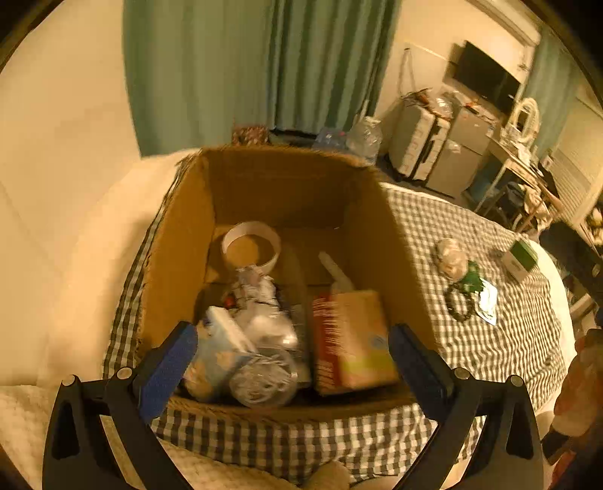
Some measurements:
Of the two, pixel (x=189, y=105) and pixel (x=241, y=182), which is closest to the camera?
Pixel (x=241, y=182).
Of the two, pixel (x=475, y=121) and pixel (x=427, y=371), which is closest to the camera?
Pixel (x=427, y=371).
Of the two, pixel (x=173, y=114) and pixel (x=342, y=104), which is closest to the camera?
Pixel (x=173, y=114).
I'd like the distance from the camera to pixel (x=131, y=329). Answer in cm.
24.1 centimeters.
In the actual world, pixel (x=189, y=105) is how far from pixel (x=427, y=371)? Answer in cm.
84.2 centimeters.
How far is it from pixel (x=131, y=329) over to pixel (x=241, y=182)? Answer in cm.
24.9 centimeters.
